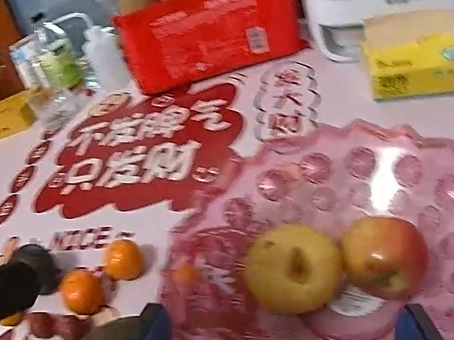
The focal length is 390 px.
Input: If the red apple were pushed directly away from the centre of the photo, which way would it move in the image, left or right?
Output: Right
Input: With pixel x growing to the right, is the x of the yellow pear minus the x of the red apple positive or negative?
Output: Negative
